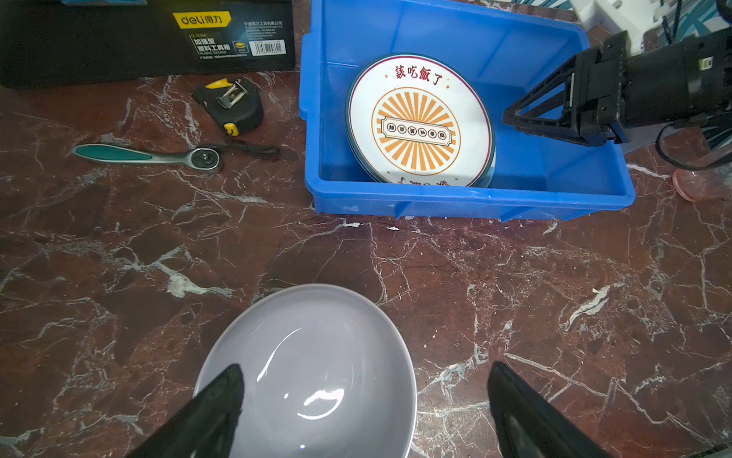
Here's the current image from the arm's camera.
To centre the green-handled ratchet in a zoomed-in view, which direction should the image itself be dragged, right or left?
right
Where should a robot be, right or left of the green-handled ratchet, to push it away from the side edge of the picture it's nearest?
left
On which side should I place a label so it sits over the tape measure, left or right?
left
